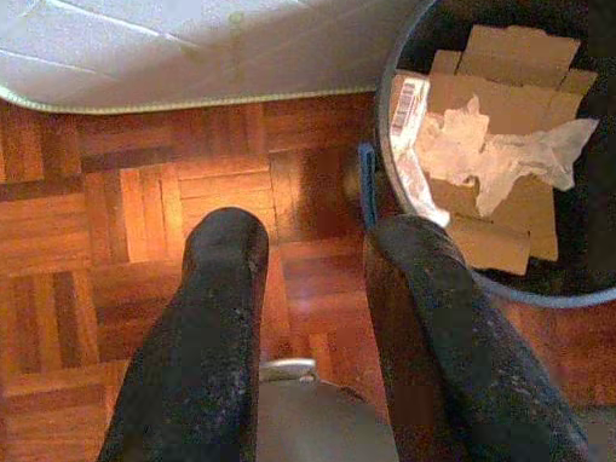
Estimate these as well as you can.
<question>Tell which is farther away: the reddish parquet floor located at (x=36, y=224) or the crumpled white tissue located at (x=498, y=151).</question>
<answer>reddish parquet floor</answer>
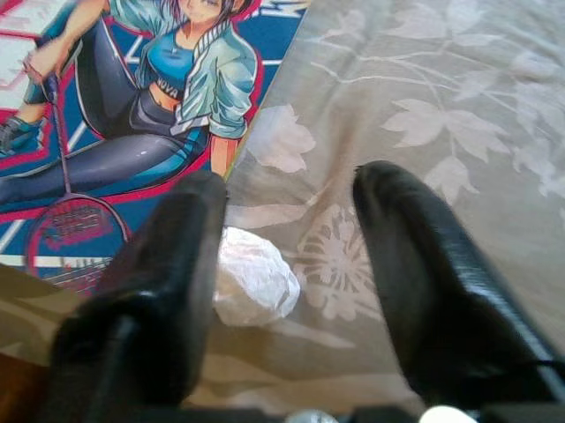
<question>Tell which is farther away: the spot at (x=455, y=78) or the crumpled white wad located at (x=251, y=275).</question>
<answer>spot at (x=455, y=78)</answer>
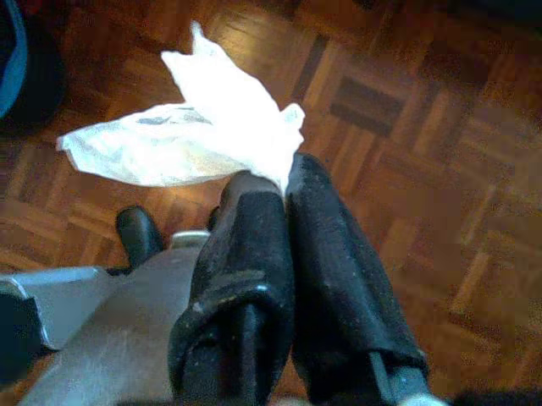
<question>Tell which is farther away: the crumpled white tissue located at (x=196, y=139) or the spot at (x=412, y=239).</question>
<answer>spot at (x=412, y=239)</answer>
